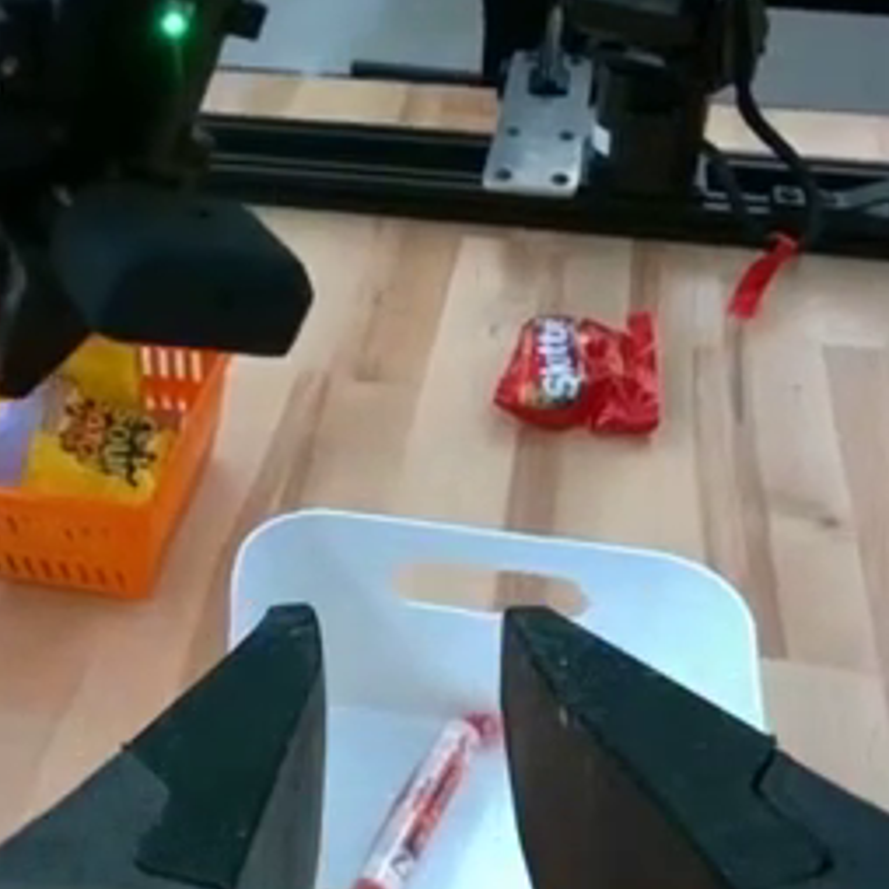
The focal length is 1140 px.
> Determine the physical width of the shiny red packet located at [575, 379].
Around 6.5 centimeters.
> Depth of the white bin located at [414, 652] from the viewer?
Around 34.6 centimeters.
